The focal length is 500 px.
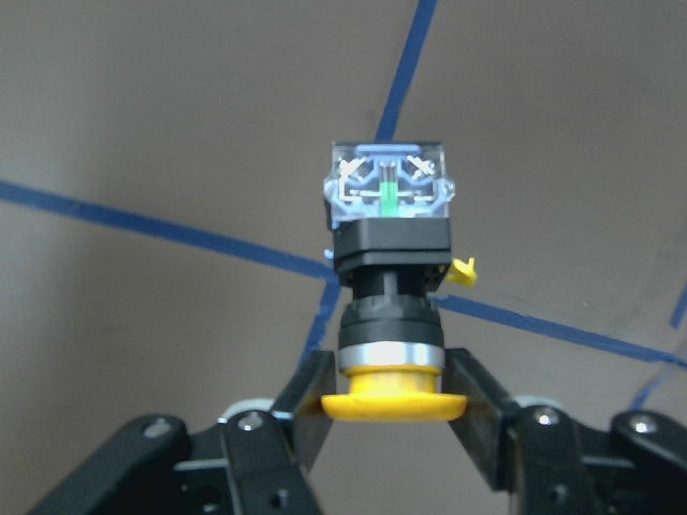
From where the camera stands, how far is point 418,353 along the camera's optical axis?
5.02 inches

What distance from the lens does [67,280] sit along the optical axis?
10.20 inches

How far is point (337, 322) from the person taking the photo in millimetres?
295

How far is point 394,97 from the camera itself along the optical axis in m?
0.273

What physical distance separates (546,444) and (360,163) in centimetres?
8.6

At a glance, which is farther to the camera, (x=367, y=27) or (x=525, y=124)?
(x=525, y=124)

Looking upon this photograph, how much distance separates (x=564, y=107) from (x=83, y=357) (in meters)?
0.306

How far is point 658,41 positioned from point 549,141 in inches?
3.53

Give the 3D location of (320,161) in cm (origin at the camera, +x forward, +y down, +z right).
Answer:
(27.2, -5.1, -1.7)

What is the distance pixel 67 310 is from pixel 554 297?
0.286 m

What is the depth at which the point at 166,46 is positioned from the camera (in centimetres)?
24.5

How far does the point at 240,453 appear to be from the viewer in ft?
0.316

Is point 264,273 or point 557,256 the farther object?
point 557,256

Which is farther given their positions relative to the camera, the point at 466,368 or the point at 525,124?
the point at 525,124

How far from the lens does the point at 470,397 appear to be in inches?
4.91

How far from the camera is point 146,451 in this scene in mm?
95

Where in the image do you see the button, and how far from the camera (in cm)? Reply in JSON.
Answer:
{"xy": [392, 323], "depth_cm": 12.9}

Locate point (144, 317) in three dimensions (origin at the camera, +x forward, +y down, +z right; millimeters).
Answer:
(271, 33, -112)
